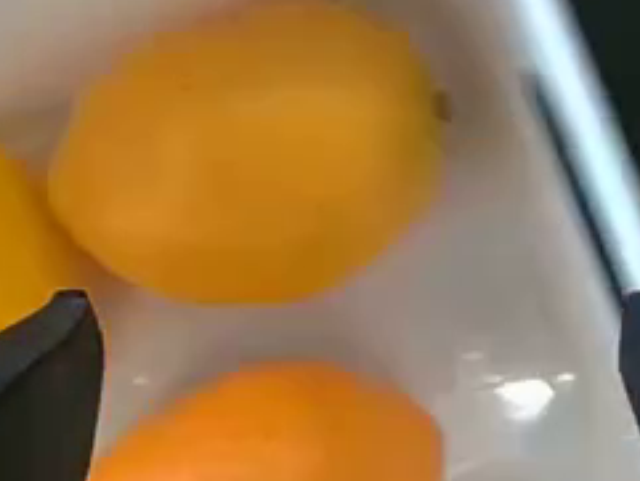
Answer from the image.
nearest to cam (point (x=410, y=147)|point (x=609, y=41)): point (x=410, y=147)
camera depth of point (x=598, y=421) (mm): 191
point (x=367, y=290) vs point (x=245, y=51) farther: point (x=367, y=290)
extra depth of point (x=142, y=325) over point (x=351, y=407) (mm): 41
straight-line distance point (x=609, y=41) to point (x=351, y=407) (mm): 103
